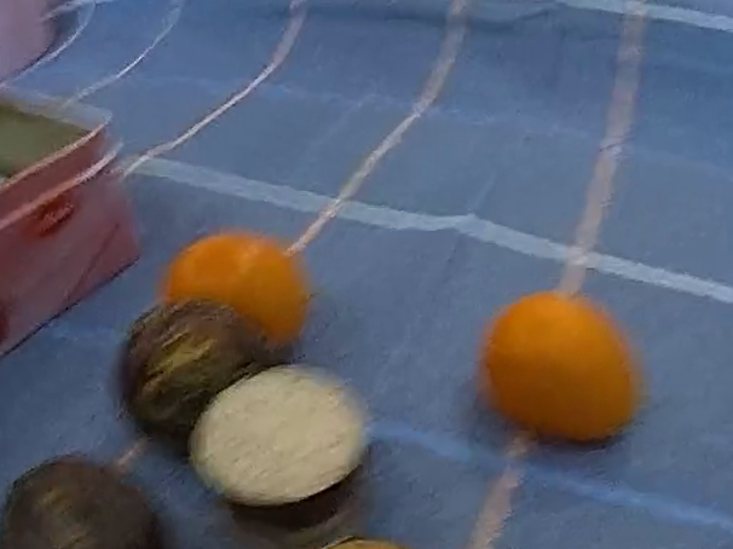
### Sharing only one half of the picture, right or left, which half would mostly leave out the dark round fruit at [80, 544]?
Right.

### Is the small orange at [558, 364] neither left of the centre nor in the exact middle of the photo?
Yes.

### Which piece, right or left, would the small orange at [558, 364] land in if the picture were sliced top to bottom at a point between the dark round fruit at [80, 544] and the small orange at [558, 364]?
Right.

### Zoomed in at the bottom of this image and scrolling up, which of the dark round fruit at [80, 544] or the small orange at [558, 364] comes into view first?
The dark round fruit.

